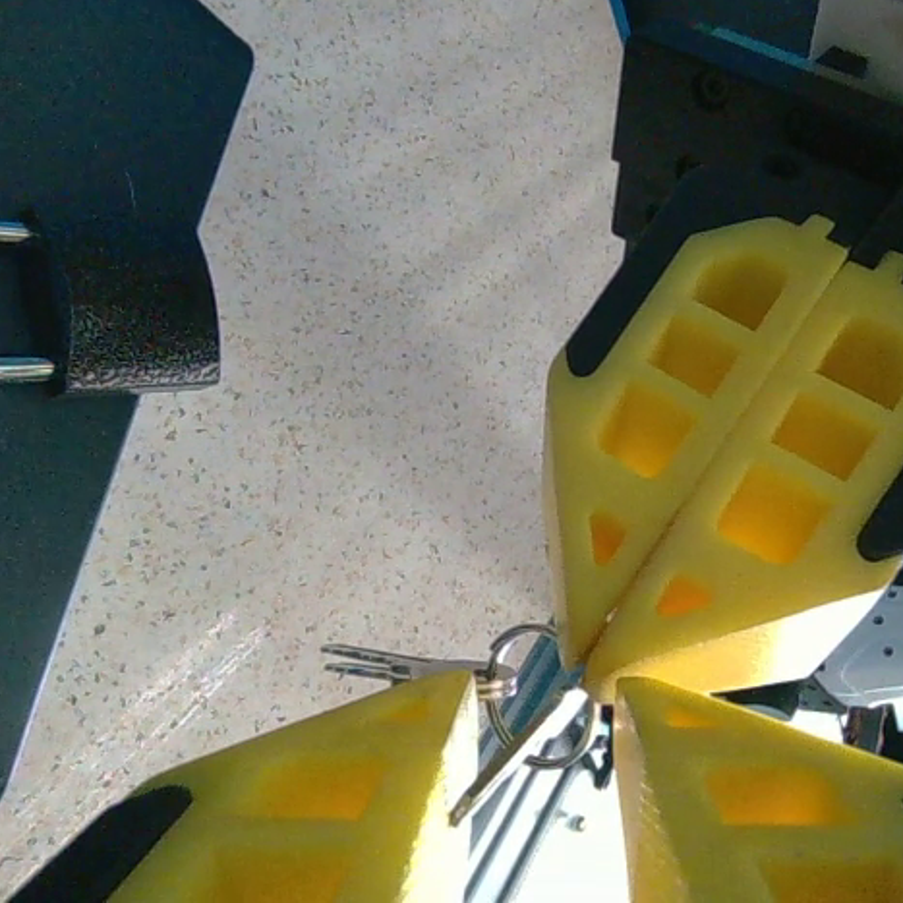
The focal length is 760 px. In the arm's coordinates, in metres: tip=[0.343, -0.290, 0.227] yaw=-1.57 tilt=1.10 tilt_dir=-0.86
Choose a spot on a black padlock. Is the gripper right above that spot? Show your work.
Black padlock: at (134, 321)
Going straight down, the gripper lands at: (543, 714)
Error right in the picture: about -0.018 m
Error up in the picture: about 0.059 m
Picture right, in the arm's axes = (cos(yaw), sin(yaw)) = (cos(-1.57), sin(-1.57)) = (0.001, -1.000)
Picture up, in the arm's axes = (-sin(yaw), cos(yaw)) = (1.000, 0.001)
Move = error right * picture right + error up * picture up = -0.018 * (0.001, -1.000) + 0.059 * (1.000, 0.001) = (0.059, 0.018) m
Target = tip + move = (0.343, -0.290) + (0.059, 0.018) = (0.402, -0.272) m
Distance to move = sqrt(0.059^2 + 0.018^2) = 0.062 m
Lined up (within 0.02 m)? 0.062 >= 0.02, so no
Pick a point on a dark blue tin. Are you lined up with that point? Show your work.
Dark blue tin: at (31, 594)
Going straight down, the gripper lands at: (543, 714)
Error right in the picture: about -0.024 m
Error up in the picture: about 0.013 m
Picture right, in the arm's axes = (cos(yaw), sin(yaw)) = (cos(-1.57), sin(-1.57)) = (0.001, -1.000)
Picture up, in the arm's axes = (-sin(yaw), cos(yaw)) = (1.000, 0.001)
Move = error right * picture right + error up * picture up = -0.024 * (0.001, -1.000) + 0.013 * (1.000, 0.001) = (0.013, 0.024) m
Target = tip + move = (0.343, -0.290) + (0.013, 0.024) = (0.356, -0.266) m
Distance to move = sqrt(0.013^2 + 0.024^2) = 0.027 m
Lined up (within 0.02 m)? 0.027 >= 0.02, so no
